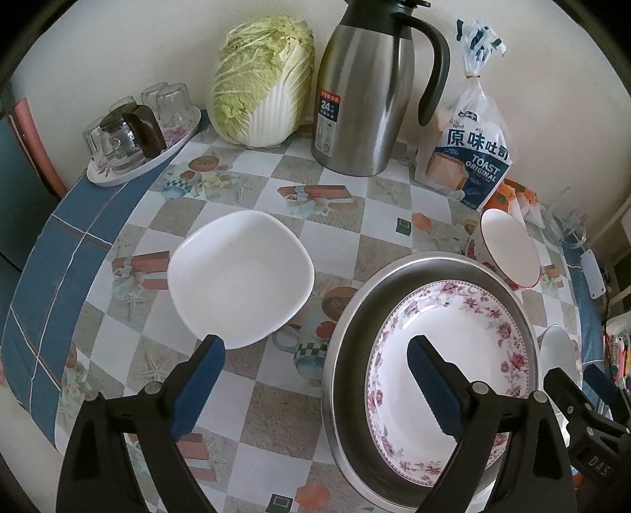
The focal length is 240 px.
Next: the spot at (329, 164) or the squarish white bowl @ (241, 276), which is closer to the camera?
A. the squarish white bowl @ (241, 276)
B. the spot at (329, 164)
A
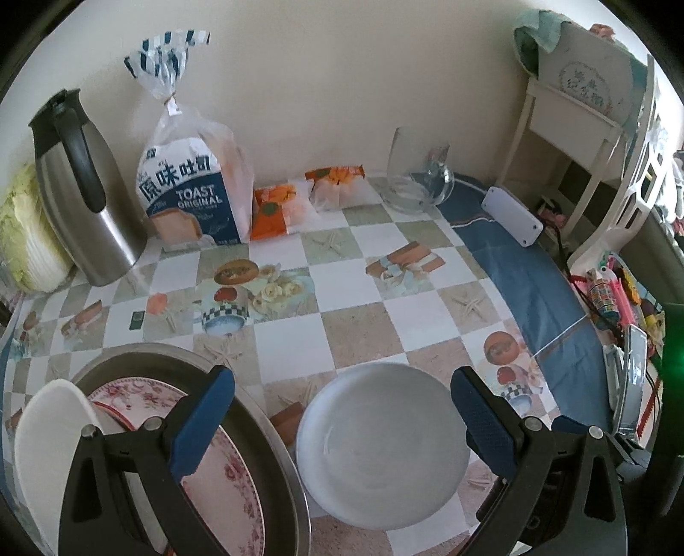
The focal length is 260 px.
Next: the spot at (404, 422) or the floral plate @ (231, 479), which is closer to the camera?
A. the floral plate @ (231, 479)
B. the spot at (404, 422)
A
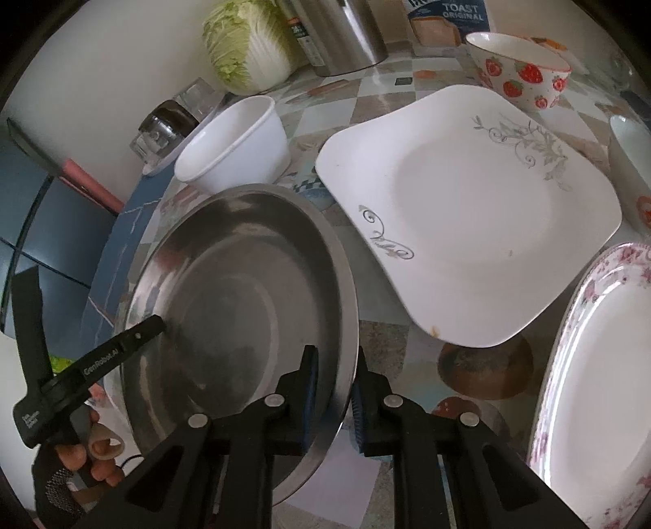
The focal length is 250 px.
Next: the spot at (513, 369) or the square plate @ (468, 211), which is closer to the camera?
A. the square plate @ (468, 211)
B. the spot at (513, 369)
B
